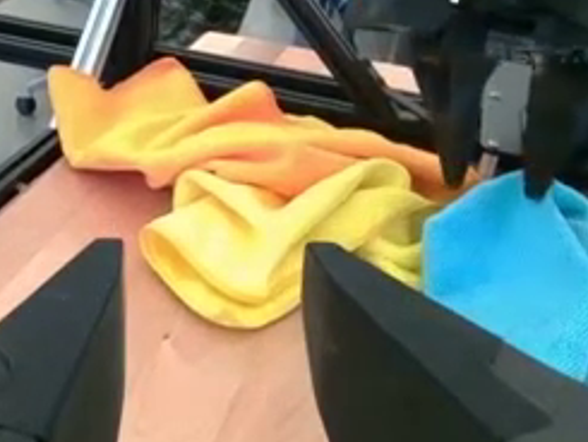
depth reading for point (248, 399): 15 inches.
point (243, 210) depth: 18 inches.
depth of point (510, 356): 3 inches.
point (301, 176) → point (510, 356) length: 16 inches.
